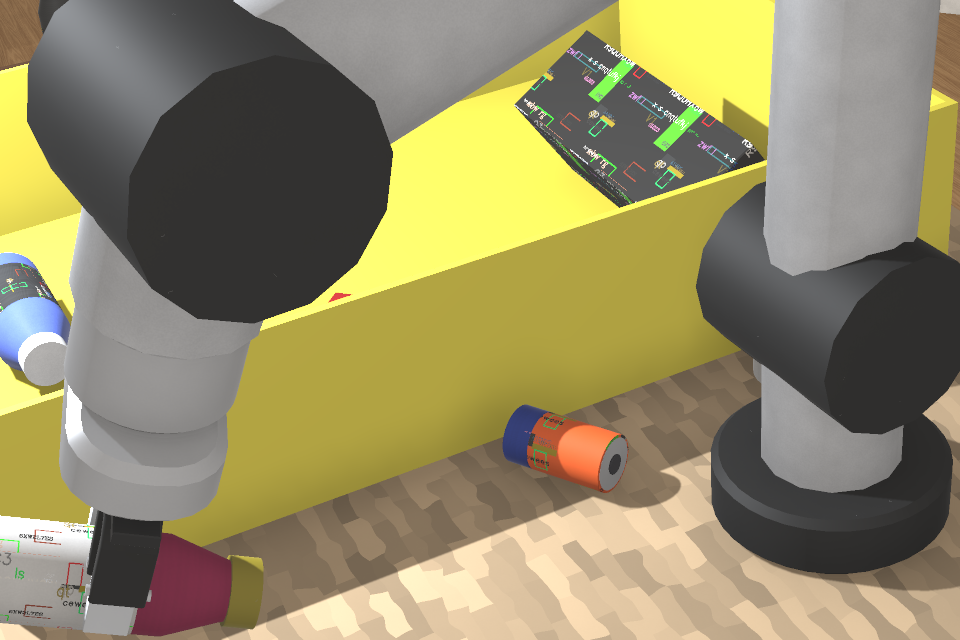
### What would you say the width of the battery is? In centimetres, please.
3 centimetres

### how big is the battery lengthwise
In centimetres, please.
7 centimetres

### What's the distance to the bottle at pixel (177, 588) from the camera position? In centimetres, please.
75 centimetres

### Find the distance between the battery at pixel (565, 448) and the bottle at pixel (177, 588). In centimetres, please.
30 centimetres

